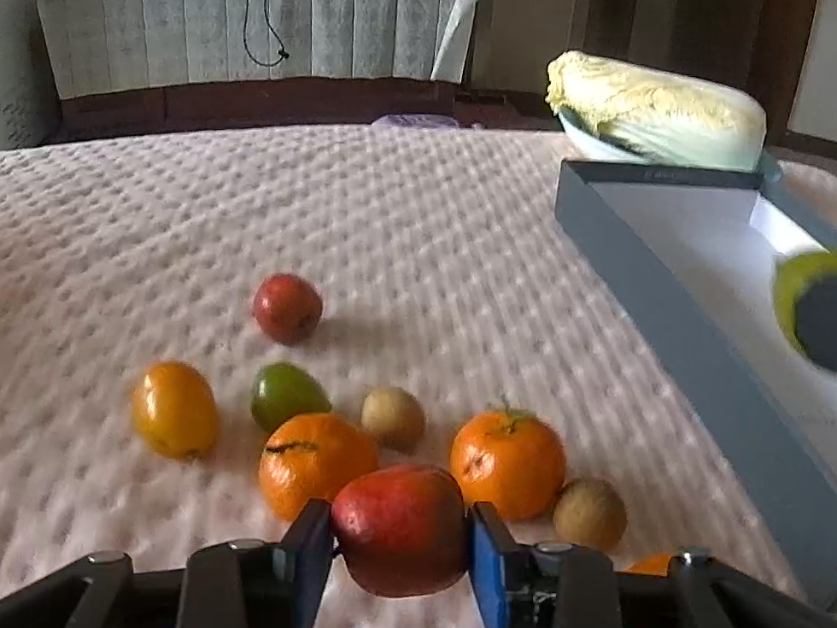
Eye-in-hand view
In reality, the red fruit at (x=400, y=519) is 3 cm wide.
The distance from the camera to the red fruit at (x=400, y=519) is 14 cm.
